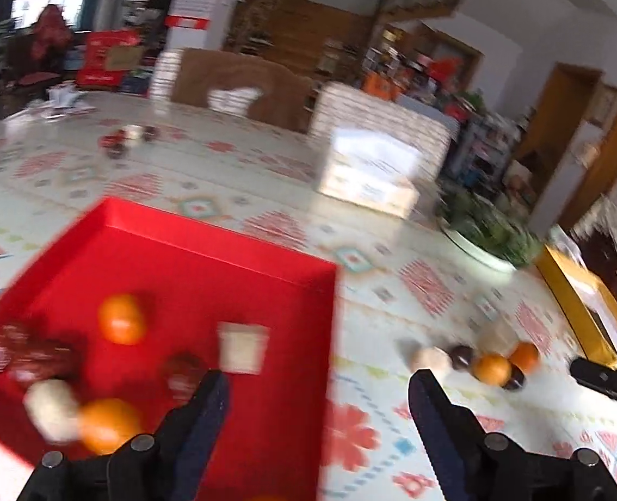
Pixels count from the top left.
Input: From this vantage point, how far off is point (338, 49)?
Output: Its depth is about 3.34 meters.
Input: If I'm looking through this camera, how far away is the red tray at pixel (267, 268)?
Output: It's 0.30 meters away.
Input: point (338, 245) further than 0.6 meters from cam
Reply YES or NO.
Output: NO.
